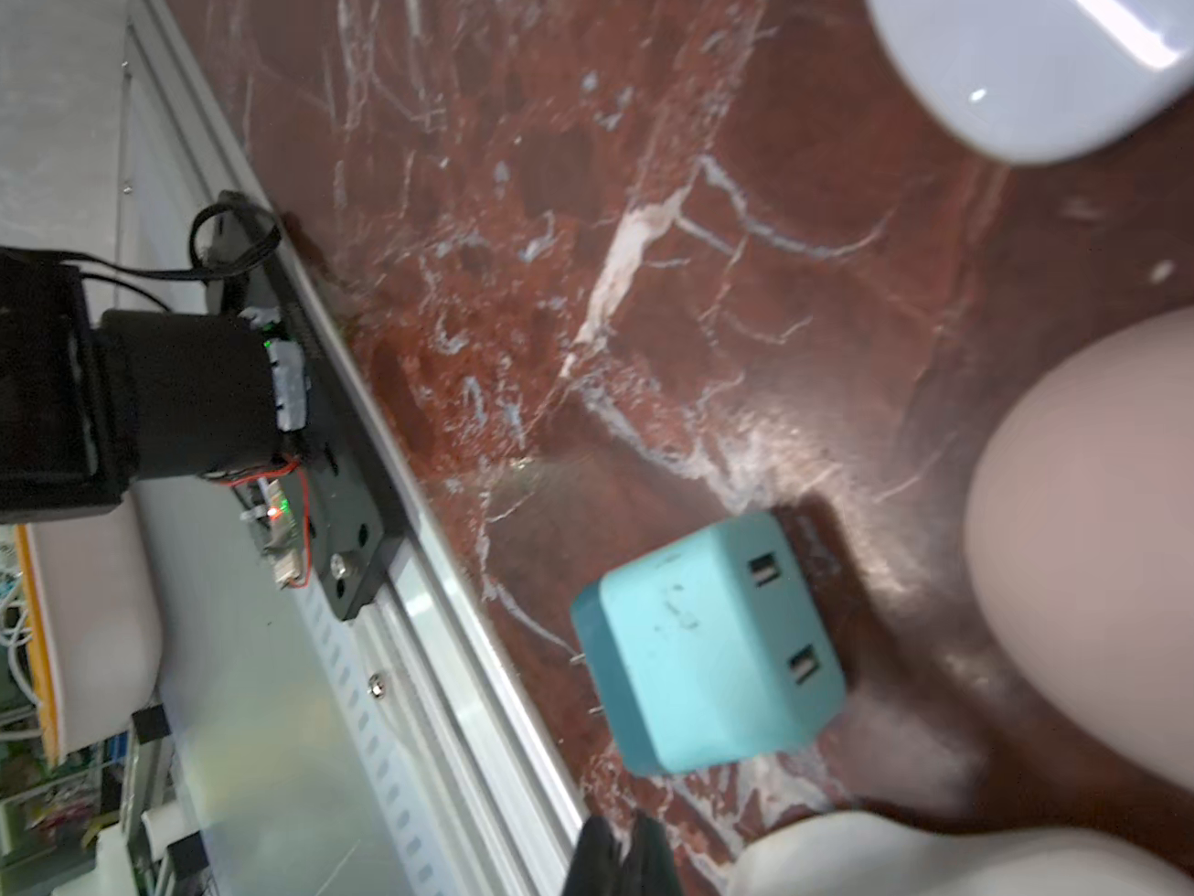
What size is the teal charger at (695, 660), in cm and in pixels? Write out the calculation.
Real size ≈ 4.9 cm
Edges: (600, 699), (816, 611)
Apparent size = √((816 - 600)² + (699 - 611)²) = 233 px
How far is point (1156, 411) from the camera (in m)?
0.068
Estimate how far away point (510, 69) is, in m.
0.170
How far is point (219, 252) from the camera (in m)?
0.296
